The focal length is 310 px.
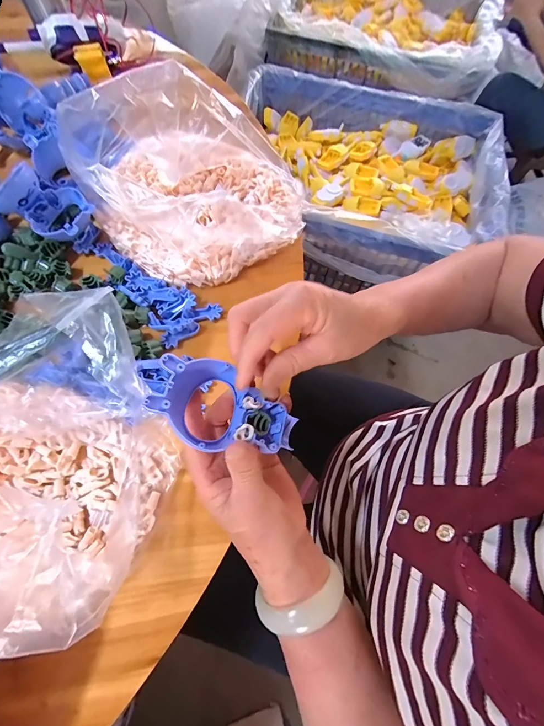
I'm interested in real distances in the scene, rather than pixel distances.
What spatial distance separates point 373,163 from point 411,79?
1.477ft

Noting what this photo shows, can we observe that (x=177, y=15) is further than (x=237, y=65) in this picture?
No

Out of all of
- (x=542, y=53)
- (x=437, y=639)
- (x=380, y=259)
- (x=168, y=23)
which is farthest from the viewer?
(x=542, y=53)

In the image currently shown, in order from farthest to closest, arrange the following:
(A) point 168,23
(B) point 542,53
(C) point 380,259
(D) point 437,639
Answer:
(B) point 542,53 > (A) point 168,23 > (C) point 380,259 > (D) point 437,639

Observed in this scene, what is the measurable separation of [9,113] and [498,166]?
3.793ft

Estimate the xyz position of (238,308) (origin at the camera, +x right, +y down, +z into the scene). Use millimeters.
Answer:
(-23, -37, 210)

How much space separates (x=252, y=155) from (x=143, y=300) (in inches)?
8.42

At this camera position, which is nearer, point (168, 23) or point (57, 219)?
point (57, 219)

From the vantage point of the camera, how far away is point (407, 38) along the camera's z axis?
1.31 m

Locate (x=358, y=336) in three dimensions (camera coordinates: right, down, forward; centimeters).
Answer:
(6.0, -1.9, 21.5)

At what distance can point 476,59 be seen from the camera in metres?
1.06

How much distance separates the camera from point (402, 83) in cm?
121.4

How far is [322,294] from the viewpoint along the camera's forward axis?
19.9 cm

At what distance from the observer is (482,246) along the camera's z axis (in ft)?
1.02

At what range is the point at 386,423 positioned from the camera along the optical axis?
386 mm

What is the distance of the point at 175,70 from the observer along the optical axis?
28.3cm

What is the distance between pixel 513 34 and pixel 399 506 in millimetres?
1918

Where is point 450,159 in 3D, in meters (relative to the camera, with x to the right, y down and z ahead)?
(0.607, -0.692, 1.044)

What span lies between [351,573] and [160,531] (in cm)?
19.9

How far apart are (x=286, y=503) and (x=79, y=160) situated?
1.188 feet

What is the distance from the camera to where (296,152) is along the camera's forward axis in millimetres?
1016

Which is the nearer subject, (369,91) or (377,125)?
(369,91)

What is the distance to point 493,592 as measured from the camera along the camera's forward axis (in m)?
0.16
